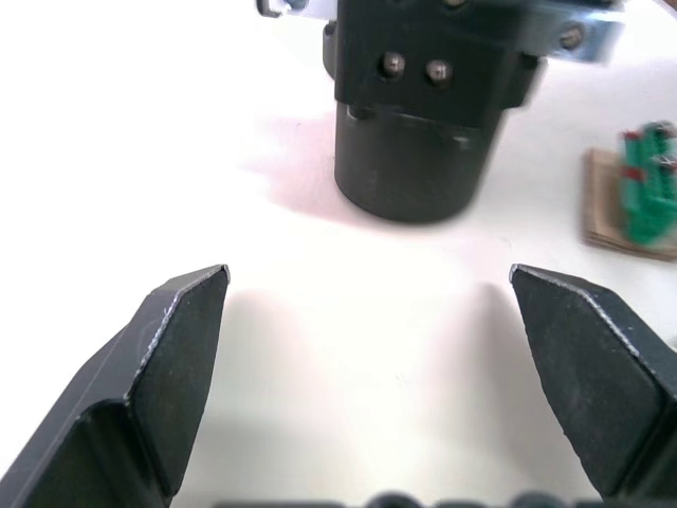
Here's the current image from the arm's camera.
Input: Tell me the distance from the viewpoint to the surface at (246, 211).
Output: 12 cm, roughly.
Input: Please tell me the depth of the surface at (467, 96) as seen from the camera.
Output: I'd say 8 cm.
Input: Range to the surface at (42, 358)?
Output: The camera is 9 cm from the surface at (42, 358).
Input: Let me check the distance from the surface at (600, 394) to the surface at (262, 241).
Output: Just about 8 cm.
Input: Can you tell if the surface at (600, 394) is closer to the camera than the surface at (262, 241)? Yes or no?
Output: Yes
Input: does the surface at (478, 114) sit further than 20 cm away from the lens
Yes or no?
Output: No
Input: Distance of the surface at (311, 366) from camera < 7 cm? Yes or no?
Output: No
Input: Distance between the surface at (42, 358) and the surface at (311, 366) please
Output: About 6 cm apart.
